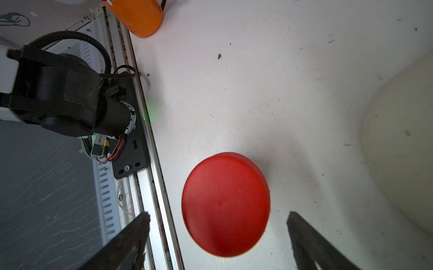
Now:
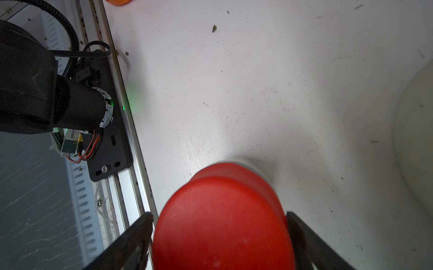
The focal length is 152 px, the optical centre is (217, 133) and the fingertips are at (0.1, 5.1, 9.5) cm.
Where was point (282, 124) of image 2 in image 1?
[273, 131]
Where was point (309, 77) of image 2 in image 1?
[295, 94]
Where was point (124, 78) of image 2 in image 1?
[145, 94]
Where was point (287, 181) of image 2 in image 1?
[278, 177]
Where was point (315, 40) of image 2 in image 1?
[299, 66]
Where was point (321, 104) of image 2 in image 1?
[304, 115]
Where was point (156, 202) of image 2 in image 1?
[169, 197]
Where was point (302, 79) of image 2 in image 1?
[289, 96]
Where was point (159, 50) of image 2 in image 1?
[175, 73]
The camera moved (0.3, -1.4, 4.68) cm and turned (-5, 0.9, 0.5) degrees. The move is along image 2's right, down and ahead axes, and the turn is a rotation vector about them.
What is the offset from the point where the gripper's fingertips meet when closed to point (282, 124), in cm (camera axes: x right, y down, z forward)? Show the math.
Same point in image 1: (273, 131)
Lens distortion: small
Corrected for the turn = (273, 131) rotated by (5, -0.9, -0.5) degrees = (271, 117)
Disparity in x = 271 - 282 = -11 px
Pixels from centre = 271 - 217 = 54 px
Depth = (focal length * move right - pixels from centre * move ahead) / disparity = (152 * 0.3 - 54 * 4.68) / (-11) = (45.6 - 252.72) / (-11) = -207.12 / (-11) = 18.8 cm
Right of the camera = (x - centre x) * depth / focal length = (282 - 217) * 18.8 / 152 = 8.0 cm
Down from the camera = (y - centre y) * depth / focal length = (124 - 133) * 18.8 / 152 = -1.1 cm
Offset = (right, down, depth) - fingertips = (8.0, -1.1, 18.8) - (0.1, 5.1, 9.5) = (7.9, -6.2, 9.3) cm
Is that point where the fingertips would close? no
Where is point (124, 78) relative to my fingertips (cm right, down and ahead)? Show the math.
Same point in image 1: (145, 94)
Lens distortion: small
Corrected for the turn = (145, 94) rotated by (5, -0.9, -0.5) degrees = (140, 80)
Disparity in x = 140 - 124 = 16 px
Pixels from centre = 140 - 217 = -77 px
Depth = (focal length * move right - pixels from centre * move ahead) / disparity = (152 * 0.3 - (-77) * 4.68) / 16 = (45.6 - (-360.36)) / 16 = 405.96 / 16 = 25.4 cm
Right of the camera ~ -15.5 cm
Down from the camera ~ -8.5 cm
Offset = (right, down, depth) - fingertips = (-15.5, -8.5, 25.4) - (0.1, 5.1, 9.5) = (-15.6, -13.6, 15.9) cm
Is that point where the fingertips would close? no
